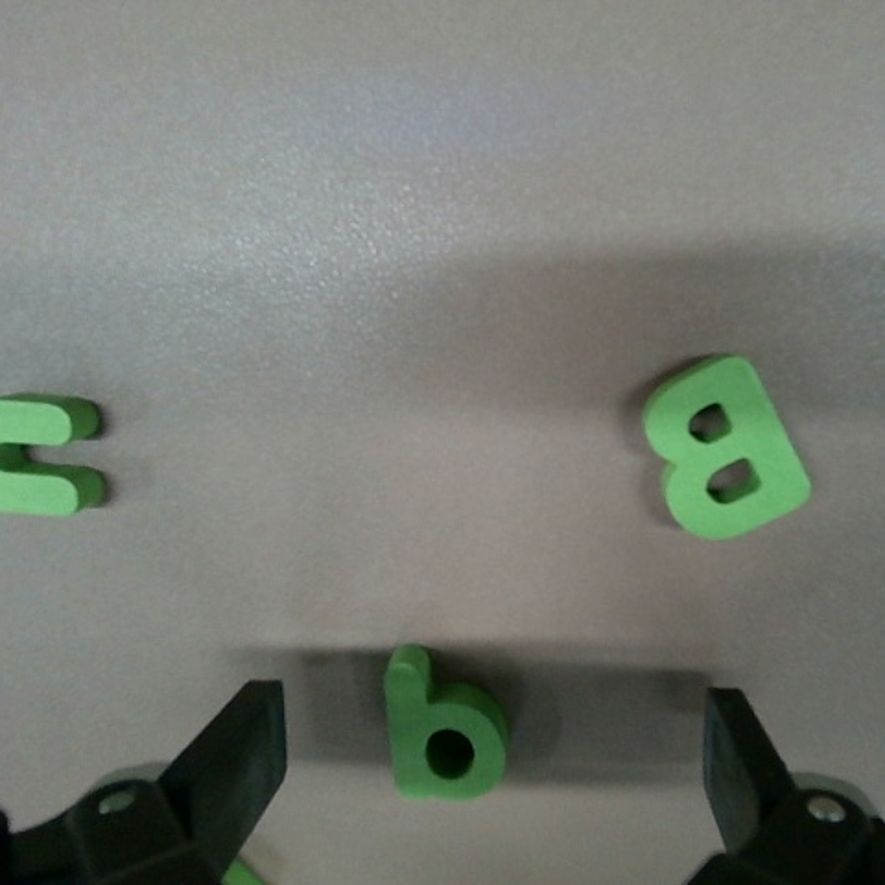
[INFO] side offset the small green letter at (x=447, y=729): left 10 millimetres
